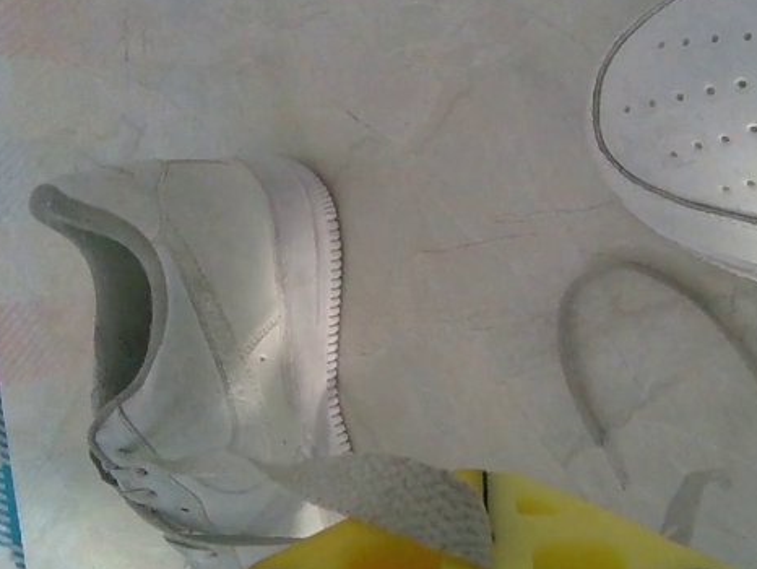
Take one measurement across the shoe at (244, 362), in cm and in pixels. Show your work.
True size ≈ 10.9 cm
Edge pixels: (93, 400), (337, 340)
Size in pixels = sqrt((337 - 93)^2 + (400 - 340)^2) = 251 px
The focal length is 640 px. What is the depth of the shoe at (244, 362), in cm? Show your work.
Depth = focal length * true size / size in pixels = 640 * 10.9 / 251 = 27.8 cm
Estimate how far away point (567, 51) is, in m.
0.236
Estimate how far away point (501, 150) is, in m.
0.258
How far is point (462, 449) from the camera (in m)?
0.289
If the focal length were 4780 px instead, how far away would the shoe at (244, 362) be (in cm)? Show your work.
Depth = focal length * true size / size in pixels = 4780 * 10.9 / 251 = 207.6 cm
